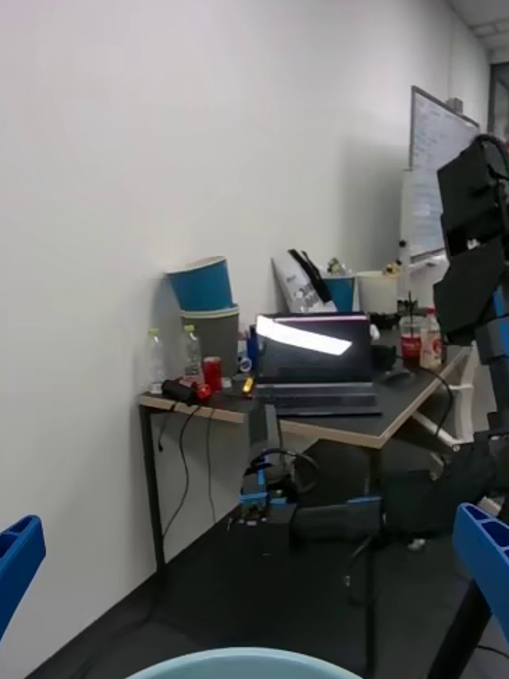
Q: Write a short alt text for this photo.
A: A messy corner desk against a white wall, with robot arm parts in front of it.
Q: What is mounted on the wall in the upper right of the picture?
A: It is a whiteboard with writing on it.
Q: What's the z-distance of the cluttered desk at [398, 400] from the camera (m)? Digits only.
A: 1.56
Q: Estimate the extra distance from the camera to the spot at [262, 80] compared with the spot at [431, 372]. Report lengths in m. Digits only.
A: 0.40
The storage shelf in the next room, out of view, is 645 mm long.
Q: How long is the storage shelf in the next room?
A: 645 mm
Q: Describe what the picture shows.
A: A room with a white wall and dark floor, where a desk holds an open laptop, bottles, cups and stacked buckets, with black robot arm parts nearby and blue gripper fingers at the edges.
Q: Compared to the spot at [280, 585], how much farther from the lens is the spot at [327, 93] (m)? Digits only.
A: 0.90
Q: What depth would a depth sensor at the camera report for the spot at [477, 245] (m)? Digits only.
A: 0.41
